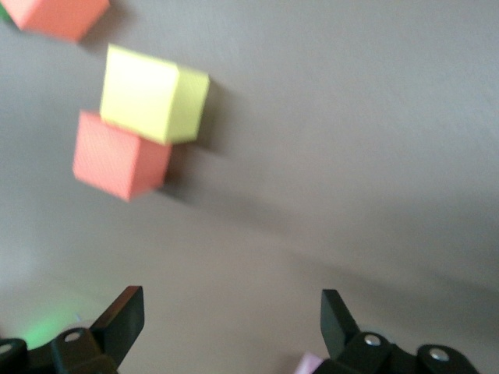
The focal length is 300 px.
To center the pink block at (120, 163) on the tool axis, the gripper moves 10.2 cm to the left and 7.7 cm up.
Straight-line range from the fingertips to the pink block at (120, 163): 16.2 cm.
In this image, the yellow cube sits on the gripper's left.
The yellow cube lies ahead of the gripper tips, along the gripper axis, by 8.2 cm.
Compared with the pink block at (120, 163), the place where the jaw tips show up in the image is lower.
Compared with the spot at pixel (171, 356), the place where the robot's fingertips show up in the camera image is higher.
